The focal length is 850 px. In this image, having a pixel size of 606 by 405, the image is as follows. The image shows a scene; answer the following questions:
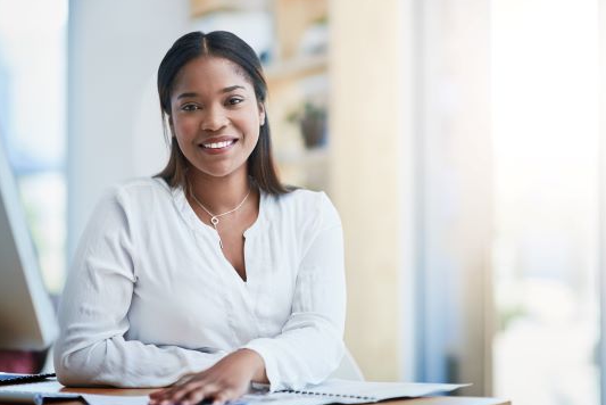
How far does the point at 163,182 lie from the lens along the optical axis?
151 centimetres

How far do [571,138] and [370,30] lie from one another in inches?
35.0

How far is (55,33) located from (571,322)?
3.03 metres

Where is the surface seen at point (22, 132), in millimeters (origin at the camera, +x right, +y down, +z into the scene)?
(-1431, -356, 4347)

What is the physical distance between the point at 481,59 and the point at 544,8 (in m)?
0.27

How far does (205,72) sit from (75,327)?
47 centimetres

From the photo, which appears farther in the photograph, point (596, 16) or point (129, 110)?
point (129, 110)

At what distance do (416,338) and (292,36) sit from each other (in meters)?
1.37

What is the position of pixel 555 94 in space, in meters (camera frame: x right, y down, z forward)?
(0.76, -0.32, 2.57)

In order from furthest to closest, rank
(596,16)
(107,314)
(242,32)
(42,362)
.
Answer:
1. (242,32)
2. (596,16)
3. (42,362)
4. (107,314)

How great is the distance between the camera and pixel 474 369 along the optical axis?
2.79m

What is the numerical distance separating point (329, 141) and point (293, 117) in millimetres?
347

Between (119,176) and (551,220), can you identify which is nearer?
(551,220)

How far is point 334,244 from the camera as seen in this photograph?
59.2 inches

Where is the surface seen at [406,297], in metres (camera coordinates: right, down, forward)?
(0.36, 0.33, 3.00)

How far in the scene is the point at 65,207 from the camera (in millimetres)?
4390

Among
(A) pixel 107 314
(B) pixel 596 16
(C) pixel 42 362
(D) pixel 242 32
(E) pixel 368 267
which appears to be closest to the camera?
(A) pixel 107 314

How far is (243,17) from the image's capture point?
380 cm

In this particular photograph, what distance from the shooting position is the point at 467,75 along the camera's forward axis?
286 cm

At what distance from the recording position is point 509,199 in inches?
108

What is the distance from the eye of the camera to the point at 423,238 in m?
3.00

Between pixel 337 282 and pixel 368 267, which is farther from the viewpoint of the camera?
pixel 368 267

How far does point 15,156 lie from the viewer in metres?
4.34
